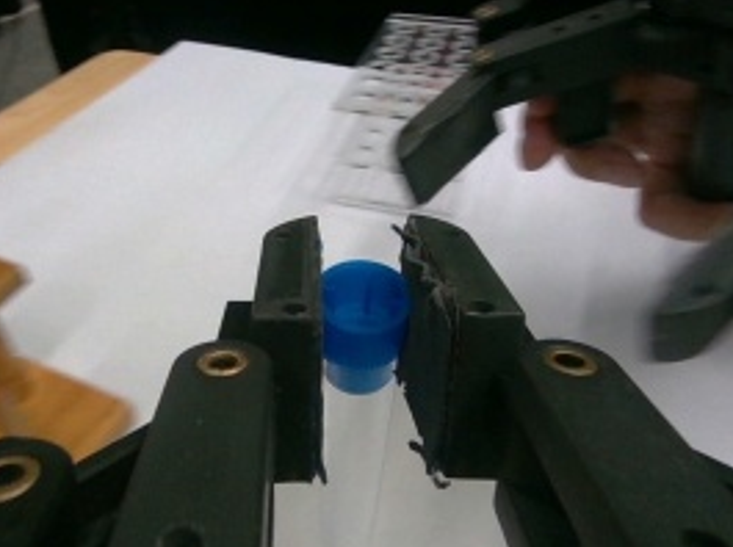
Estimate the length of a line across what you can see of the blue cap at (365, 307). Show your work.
Real size: about 2.1 cm
Edges: (364, 260), (369, 390)
Apparent size = sqrt((369 - 364)^2 + (390 - 260)^2) = 130 px
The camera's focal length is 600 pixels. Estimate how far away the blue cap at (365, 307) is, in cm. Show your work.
Distance = focal length * real size / apparent size = 600 * 2.1 / 130 = 9.7 cm
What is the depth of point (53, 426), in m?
0.257
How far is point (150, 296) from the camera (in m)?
0.337
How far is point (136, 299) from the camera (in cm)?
33.6
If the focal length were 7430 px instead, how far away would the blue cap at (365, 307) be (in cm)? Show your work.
Distance = focal length * real size / apparent size = 7430 * 2.1 / 130 = 120.0 cm
